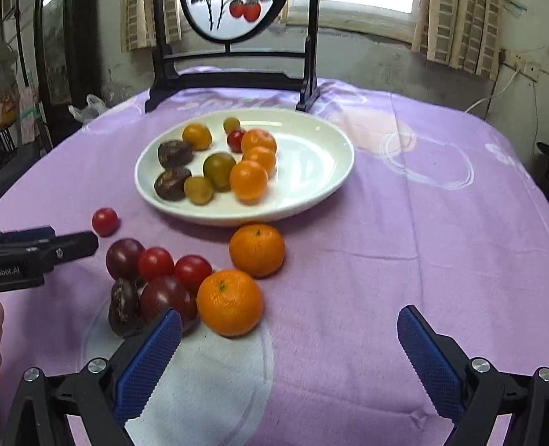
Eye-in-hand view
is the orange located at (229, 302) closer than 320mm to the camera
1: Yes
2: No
1: Yes
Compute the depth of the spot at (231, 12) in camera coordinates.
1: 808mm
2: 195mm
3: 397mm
3: 397mm
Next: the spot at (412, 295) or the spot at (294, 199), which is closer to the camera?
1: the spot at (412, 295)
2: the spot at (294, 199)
1: the spot at (412, 295)
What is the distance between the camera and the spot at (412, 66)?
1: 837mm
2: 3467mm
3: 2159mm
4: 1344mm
1: 837mm
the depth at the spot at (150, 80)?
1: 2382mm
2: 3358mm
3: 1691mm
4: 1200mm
4: 1200mm
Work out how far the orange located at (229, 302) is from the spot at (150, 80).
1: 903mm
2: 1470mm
2: 1470mm
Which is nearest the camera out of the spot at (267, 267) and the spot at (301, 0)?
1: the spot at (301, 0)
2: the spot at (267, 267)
2: the spot at (267, 267)
